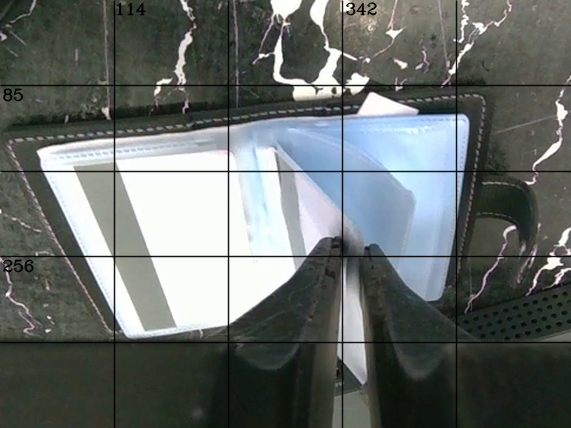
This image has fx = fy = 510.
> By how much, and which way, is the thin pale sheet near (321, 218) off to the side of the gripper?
Left by 0.9cm
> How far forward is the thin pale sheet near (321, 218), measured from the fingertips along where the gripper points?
1.3cm
